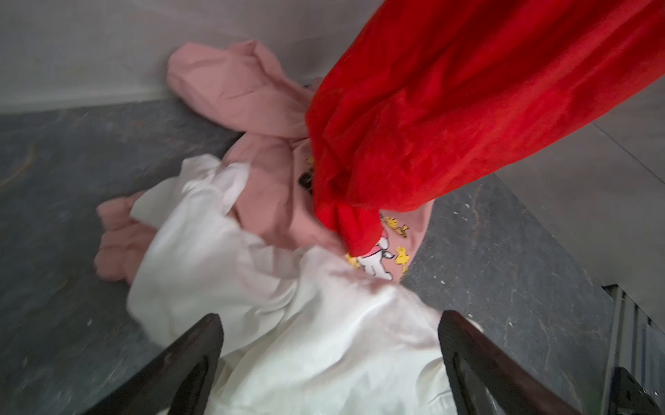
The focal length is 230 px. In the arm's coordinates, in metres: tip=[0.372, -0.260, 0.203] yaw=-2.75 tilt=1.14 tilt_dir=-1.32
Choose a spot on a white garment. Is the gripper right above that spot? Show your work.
White garment: pixel (331, 346)
Where the gripper would land: (288, 358)
Offset right in the picture ≈ 0.031 m
Offset up in the picture ≈ 0.008 m
Picture right, in the arm's axes = (cos(yaw), sin(yaw)) = (cos(-2.75), sin(-2.75)) = (-0.924, -0.382)
Picture up, in the arm's axes = (-sin(yaw), cos(yaw)) = (0.382, -0.924)
Move = offset right × picture right + offset up × picture up = 0.031 × (-0.924, -0.382) + 0.008 × (0.382, -0.924) = (-0.026, -0.019) m
New position = tip + move = (0.372, -0.260) + (-0.026, -0.019) = (0.346, -0.279) m
Distance to move = √((-0.026)² + (-0.019)²) = 0.032 m
Lined up (within 0.02 m)? 0.032 ≥ 0.02, so no
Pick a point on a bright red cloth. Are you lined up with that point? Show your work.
Bright red cloth: pixel (460, 84)
Where the gripper would land: (288, 358)
Offset right in the picture ≈ 0.082 m
Offset up in the picture ≈ 0.144 m
Picture right, in the arm's axes = (cos(yaw), sin(yaw)) = (cos(-2.75), sin(-2.75)) = (-0.924, -0.382)
Picture up, in the arm's axes = (-sin(yaw), cos(yaw)) = (0.382, -0.924)
Move = offset right × picture right + offset up × picture up = 0.082 × (-0.924, -0.382) + 0.144 × (0.382, -0.924) = (-0.021, -0.164) m
New position = tip + move = (0.372, -0.260) + (-0.021, -0.164) = (0.351, -0.424) m
Distance to move = √((-0.021)² + (-0.164)²) = 0.165 m
Lined up (within 0.02 m)? 0.165 ≥ 0.02, so no
